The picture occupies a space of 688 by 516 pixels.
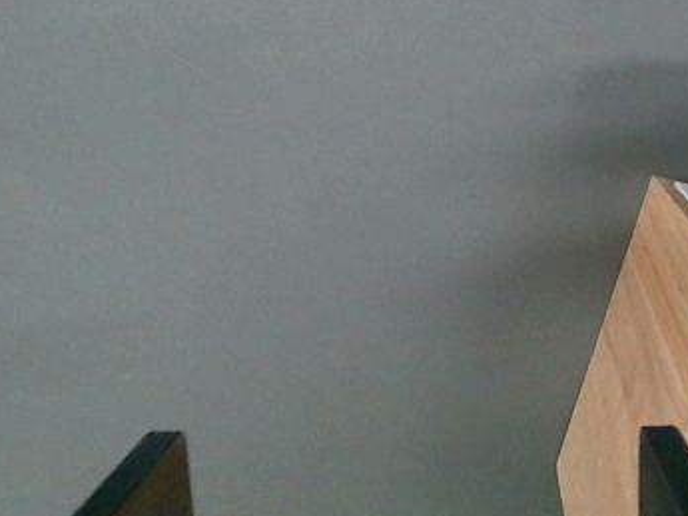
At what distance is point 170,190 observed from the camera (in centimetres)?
60.5

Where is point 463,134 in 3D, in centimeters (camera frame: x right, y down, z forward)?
(8.7, -8.9, 54.9)

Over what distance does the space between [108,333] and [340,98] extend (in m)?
0.273

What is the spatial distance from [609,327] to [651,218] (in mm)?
95

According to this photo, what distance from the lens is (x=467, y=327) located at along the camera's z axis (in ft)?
1.992

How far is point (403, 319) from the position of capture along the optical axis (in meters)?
0.613

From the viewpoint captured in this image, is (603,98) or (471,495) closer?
(603,98)

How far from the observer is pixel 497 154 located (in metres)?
0.550

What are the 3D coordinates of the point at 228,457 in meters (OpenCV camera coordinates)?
(-0.094, 0.166, 0.689)

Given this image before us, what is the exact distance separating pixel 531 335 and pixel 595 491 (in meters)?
0.129

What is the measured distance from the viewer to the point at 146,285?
0.639 meters

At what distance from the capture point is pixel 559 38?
20.13 inches

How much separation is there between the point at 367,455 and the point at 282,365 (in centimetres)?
10.7

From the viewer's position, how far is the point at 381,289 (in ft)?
1.990

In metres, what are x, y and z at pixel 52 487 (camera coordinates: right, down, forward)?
(-0.246, 0.195, 0.730)

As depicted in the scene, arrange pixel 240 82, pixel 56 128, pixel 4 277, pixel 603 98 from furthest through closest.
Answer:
pixel 4 277 → pixel 56 128 → pixel 240 82 → pixel 603 98

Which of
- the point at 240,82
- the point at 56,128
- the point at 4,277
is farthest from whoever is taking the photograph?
the point at 4,277

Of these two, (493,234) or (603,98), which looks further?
(493,234)

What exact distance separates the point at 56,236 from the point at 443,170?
0.995ft

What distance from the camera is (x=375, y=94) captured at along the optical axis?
21.62 inches

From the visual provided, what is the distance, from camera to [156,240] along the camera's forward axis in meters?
0.622

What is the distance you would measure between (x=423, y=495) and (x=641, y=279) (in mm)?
281
